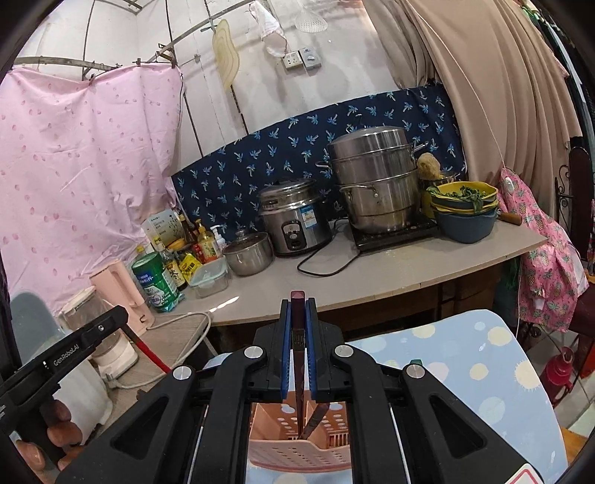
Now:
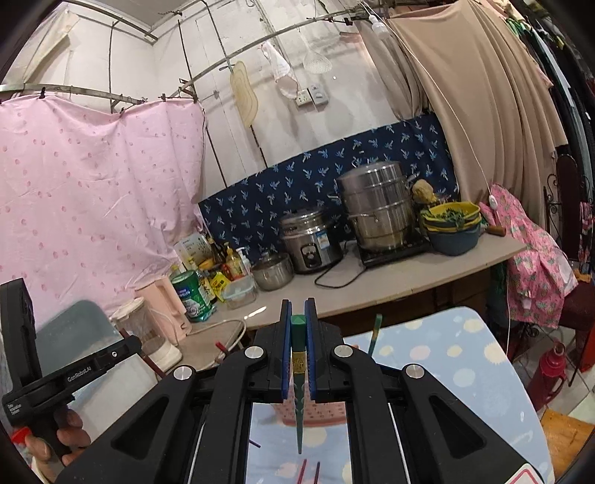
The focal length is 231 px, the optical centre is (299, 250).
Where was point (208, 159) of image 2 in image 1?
[185, 128]
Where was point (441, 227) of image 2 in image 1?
[455, 208]
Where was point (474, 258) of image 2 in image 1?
[490, 249]
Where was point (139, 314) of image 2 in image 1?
[89, 307]
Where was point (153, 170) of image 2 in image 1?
[120, 139]
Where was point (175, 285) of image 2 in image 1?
[136, 269]
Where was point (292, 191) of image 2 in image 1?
[275, 161]
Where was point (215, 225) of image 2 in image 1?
[188, 200]
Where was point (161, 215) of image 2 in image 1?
[127, 189]
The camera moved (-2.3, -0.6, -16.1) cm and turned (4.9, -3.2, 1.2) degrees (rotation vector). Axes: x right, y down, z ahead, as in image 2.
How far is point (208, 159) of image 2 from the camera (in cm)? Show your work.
Match in image 1: (185, 128)
Lens distortion: too large to triangulate
Depth ≈ 129.7 cm
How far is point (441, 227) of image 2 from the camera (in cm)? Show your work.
Match in image 1: (455, 208)
Lens distortion: too large to triangulate
Depth ≈ 67.1 cm
